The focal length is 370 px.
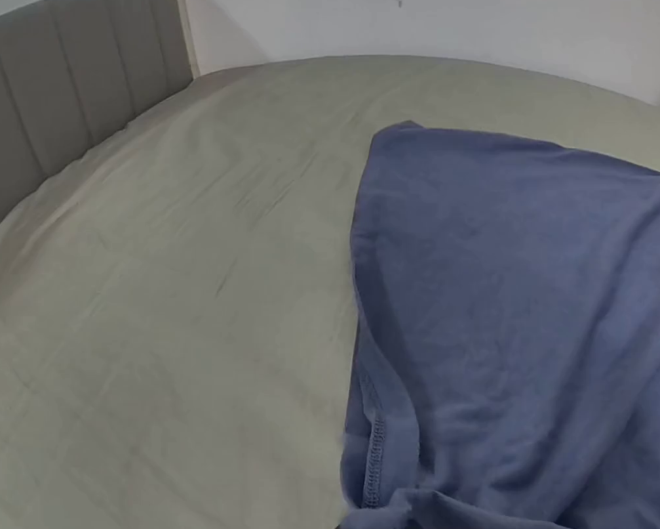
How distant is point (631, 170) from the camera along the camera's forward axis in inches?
13.84

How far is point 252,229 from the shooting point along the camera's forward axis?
0.301 meters

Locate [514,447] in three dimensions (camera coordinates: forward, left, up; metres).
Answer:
(0.137, -0.083, -0.079)

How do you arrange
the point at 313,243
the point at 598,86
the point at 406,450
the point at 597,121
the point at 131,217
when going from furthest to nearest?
the point at 598,86 > the point at 597,121 > the point at 131,217 > the point at 313,243 > the point at 406,450

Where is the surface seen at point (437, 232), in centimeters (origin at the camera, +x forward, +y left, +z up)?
(27.0, -7.8, 2.5)

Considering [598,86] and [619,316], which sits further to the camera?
[598,86]

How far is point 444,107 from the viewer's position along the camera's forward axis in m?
0.520

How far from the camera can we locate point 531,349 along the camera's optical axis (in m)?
0.180

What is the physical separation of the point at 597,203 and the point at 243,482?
1.206 feet

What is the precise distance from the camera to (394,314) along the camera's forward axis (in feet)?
0.696

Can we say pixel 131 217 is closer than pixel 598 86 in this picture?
Yes

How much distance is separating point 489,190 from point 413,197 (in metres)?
0.072

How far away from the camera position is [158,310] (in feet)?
0.799

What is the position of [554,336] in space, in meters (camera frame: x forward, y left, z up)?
(0.184, -0.129, -0.036)

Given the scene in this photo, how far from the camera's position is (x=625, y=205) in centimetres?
29.3

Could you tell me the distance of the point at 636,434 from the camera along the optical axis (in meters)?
0.128

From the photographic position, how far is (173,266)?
0.919 feet

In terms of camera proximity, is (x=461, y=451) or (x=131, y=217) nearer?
(x=461, y=451)

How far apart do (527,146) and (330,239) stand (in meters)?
0.271

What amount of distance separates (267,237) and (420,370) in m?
0.164

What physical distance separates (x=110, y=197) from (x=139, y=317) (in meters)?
0.253

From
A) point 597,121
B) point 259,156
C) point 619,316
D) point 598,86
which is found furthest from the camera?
point 598,86

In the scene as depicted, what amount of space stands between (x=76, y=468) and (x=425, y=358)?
208 millimetres
